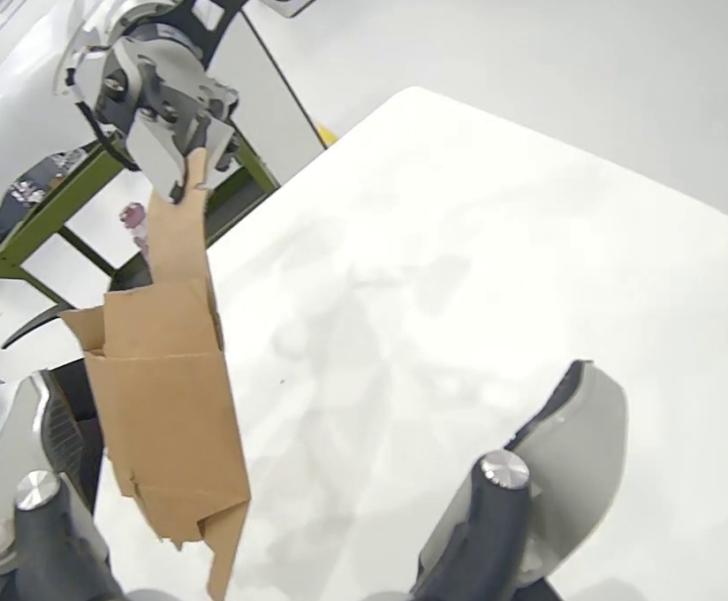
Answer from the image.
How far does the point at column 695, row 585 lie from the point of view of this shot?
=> 7.0 in
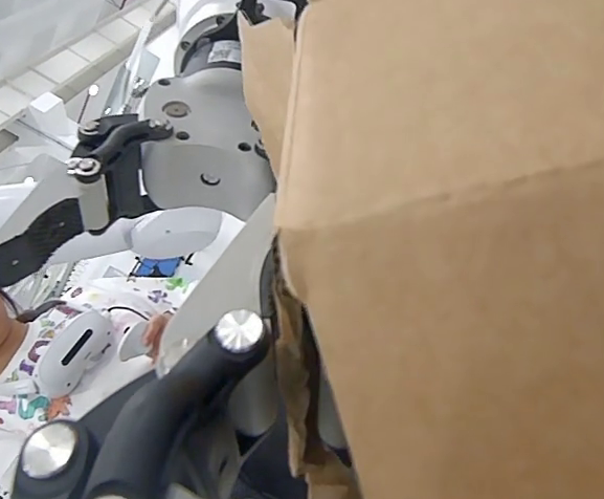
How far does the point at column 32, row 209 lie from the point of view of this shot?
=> 7.2 in
